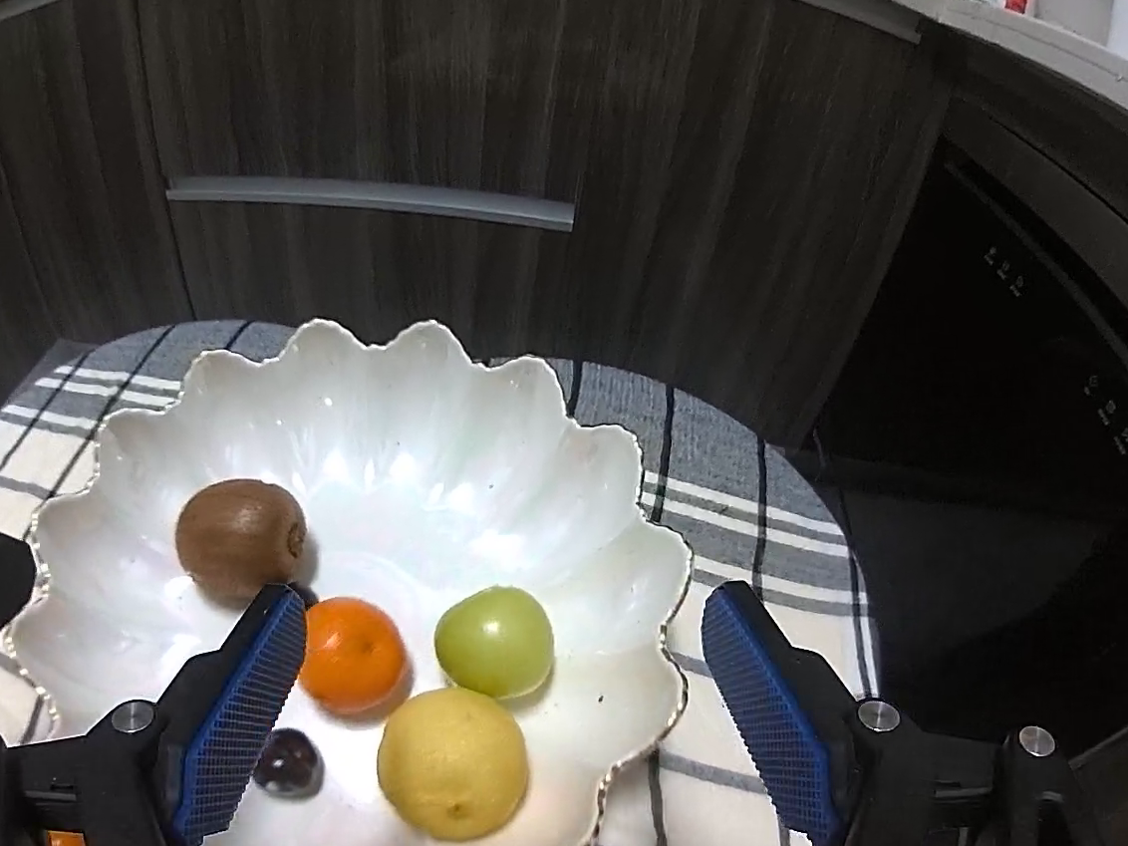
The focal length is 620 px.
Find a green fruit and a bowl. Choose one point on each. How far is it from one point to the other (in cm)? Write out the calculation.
Green fruit: at (491, 640), depth ~ 21.9 cm
Bowl: at (441, 477), depth ~ 31.9 cm
Offset in the image plane ~ 5.9 cm
Depth offset = 31.9 - 21.9 = 10.0 cm
Total distance = sqrt(offset in the image plane**2 + depth offset**2) = sqrt(5.9**2 + 10.0**2) = 11.6 cm
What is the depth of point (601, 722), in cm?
21.6
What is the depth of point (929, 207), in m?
0.533
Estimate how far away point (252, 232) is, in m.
0.784
